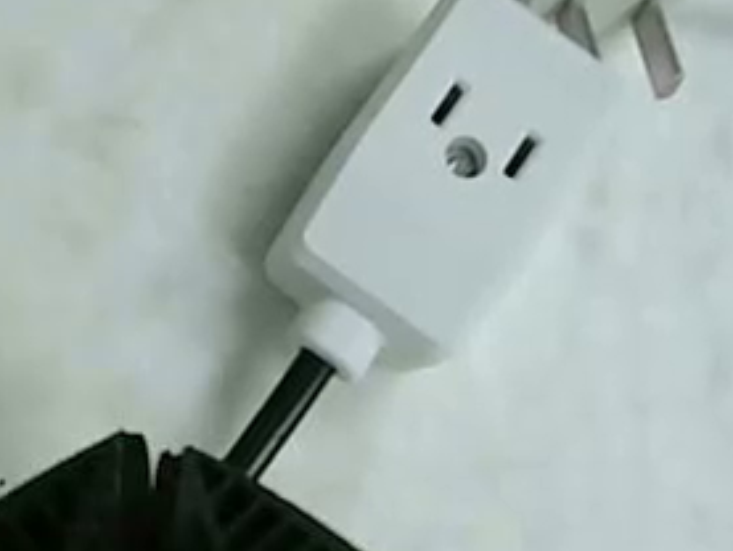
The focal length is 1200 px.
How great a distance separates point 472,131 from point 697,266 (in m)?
0.050

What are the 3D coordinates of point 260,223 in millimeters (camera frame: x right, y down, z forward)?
(-15, -8, 176)

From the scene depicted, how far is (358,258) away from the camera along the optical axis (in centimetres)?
15.9

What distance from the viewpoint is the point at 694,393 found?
19.1 cm

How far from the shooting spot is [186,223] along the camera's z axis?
0.172 metres

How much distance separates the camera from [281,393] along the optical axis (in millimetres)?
160

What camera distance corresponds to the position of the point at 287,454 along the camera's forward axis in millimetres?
169

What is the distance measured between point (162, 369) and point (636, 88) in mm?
89

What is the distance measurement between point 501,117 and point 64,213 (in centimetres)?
6.2

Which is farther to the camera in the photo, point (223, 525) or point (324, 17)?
point (324, 17)

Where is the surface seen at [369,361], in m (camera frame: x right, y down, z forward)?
(0.000, 0.012, 0.163)

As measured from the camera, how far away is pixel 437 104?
167 millimetres

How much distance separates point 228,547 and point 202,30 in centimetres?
9.2

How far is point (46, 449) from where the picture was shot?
0.159 metres

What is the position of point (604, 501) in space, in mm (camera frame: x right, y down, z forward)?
(34, 33, 182)

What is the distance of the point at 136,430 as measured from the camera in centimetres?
16.3

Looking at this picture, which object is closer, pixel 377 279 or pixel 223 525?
pixel 223 525

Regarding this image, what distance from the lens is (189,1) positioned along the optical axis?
0.181m

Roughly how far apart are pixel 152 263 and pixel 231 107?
0.027m

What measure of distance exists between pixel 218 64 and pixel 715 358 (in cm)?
8.8
